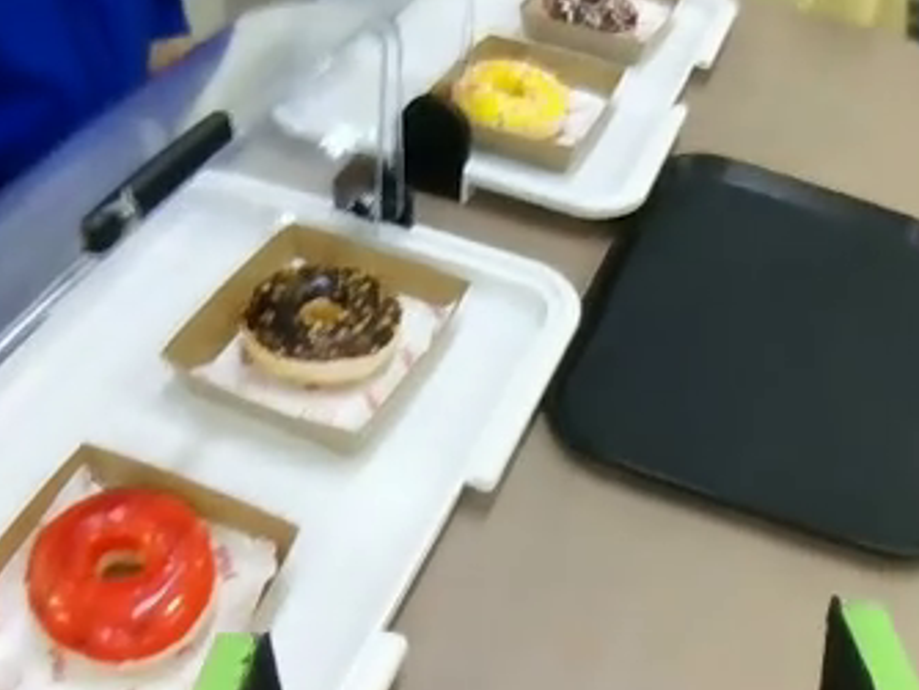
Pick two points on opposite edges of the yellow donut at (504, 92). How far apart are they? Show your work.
True size: about 8.9 cm
Edge pixels: (459, 82), (568, 110)
Apparent size = sqrt((568 - 459)^2 + (110 - 82)^2) = 113 px
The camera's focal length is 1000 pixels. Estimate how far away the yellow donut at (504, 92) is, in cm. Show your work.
Depth = focal length * true size / apparent size = 1000 * 8.9 / 113 = 78.8 cm
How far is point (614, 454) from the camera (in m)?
0.549
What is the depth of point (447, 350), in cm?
60.0
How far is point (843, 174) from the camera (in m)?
0.805
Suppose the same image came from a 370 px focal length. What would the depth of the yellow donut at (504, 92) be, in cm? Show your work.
Depth = focal length * true size / apparent size = 370 * 8.9 / 113 = 29.1 cm
